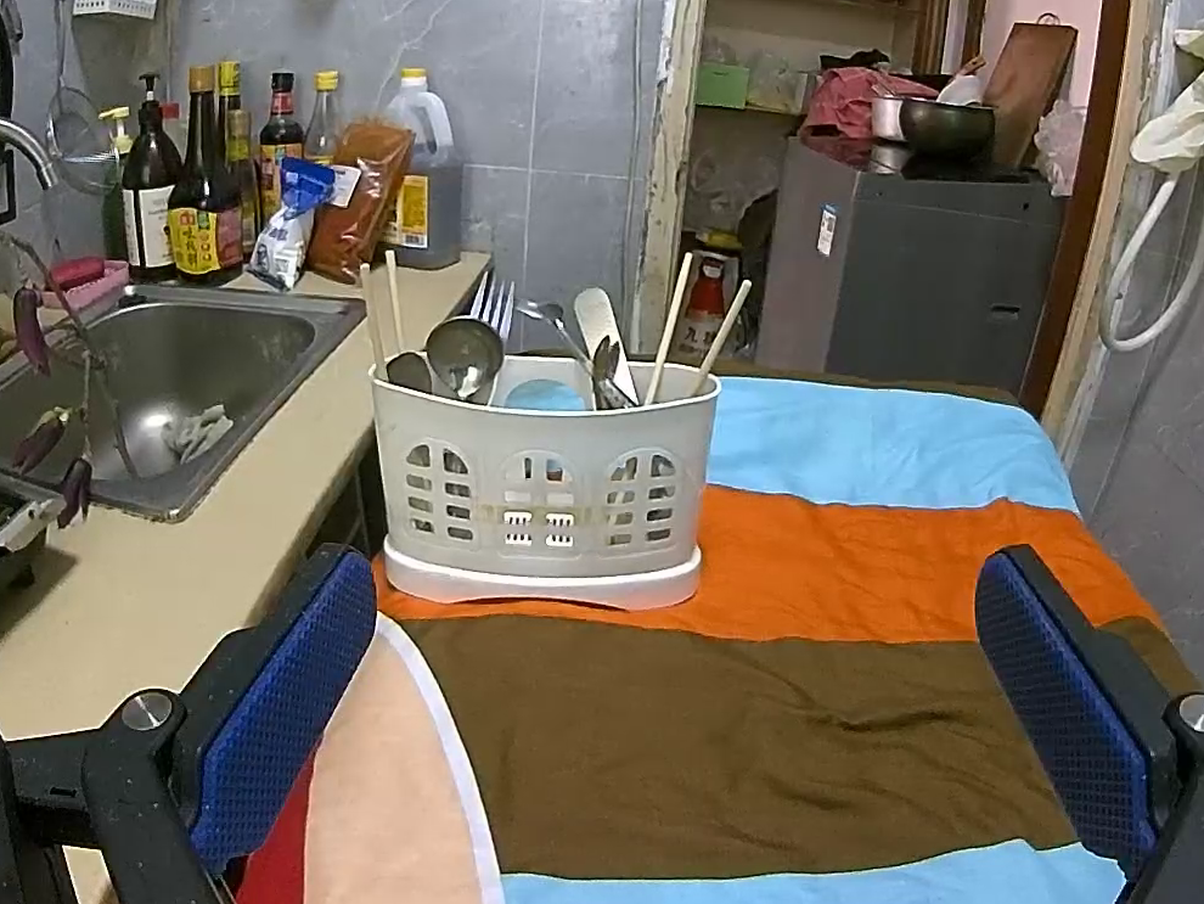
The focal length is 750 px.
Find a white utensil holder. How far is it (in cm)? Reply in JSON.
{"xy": [505, 501], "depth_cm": 37.5}
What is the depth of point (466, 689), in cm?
33.7
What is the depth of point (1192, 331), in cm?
96.4
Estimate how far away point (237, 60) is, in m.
0.889
